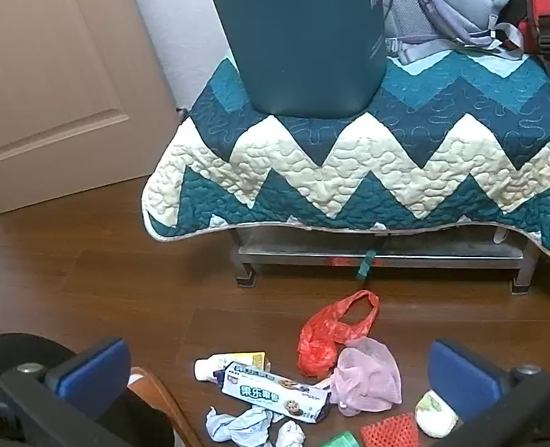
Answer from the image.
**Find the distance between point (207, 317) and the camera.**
36.9 in

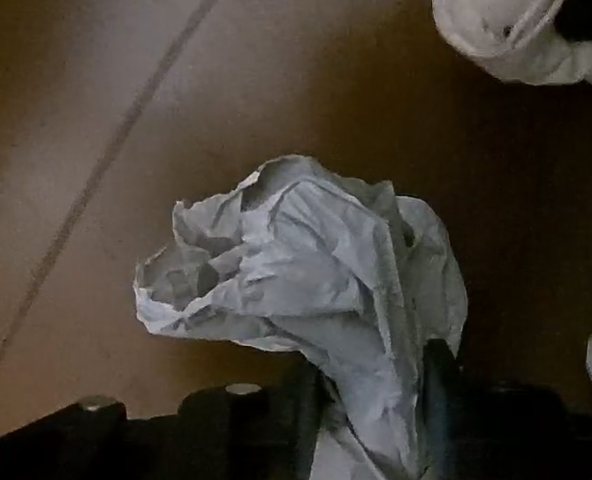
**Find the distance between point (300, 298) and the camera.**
4.9 in

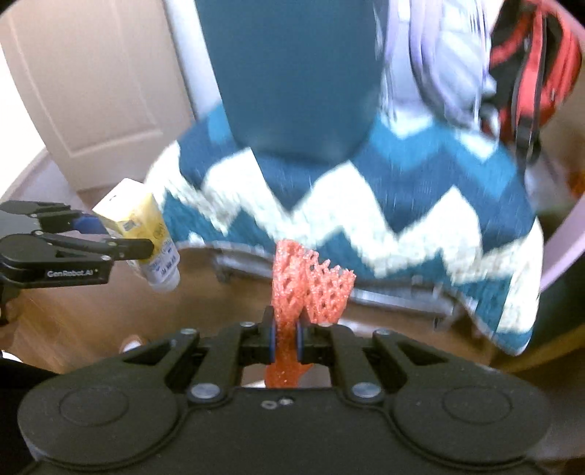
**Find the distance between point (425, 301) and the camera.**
19.8 in

